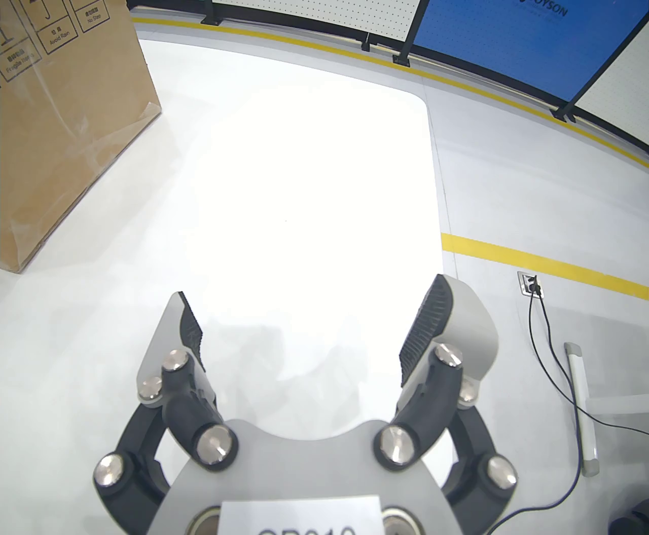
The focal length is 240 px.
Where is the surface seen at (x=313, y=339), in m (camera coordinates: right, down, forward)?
(-0.002, 0.057, 0.195)

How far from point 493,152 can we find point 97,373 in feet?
6.728

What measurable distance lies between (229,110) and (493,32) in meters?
2.578

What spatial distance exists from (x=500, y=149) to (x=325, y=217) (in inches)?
75.84

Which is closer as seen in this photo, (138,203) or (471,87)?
(138,203)

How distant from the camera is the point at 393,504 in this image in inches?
1.90

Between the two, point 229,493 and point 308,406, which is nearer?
point 229,493

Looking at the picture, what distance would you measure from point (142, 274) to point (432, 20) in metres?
2.597

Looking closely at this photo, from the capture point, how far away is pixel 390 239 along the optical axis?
0.806 feet

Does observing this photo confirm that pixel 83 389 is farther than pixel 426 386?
Yes

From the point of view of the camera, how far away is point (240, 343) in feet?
0.617

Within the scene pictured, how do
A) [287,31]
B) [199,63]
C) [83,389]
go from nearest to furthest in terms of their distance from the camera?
1. [83,389]
2. [199,63]
3. [287,31]

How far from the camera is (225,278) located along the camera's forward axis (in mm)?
210

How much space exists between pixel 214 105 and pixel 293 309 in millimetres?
289

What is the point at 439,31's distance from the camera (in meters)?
1.720

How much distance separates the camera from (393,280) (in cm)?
22.6

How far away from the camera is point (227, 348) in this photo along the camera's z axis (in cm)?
18.5

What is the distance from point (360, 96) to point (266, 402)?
1.359 ft

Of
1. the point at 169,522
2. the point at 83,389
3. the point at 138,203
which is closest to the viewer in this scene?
the point at 169,522

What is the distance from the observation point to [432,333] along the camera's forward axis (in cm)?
8.2

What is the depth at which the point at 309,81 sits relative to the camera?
0.356 meters

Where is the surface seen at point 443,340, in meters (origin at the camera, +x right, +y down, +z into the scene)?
(0.041, 0.023, 0.077)

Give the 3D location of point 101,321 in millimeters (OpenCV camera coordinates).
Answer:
(-164, 41, 184)
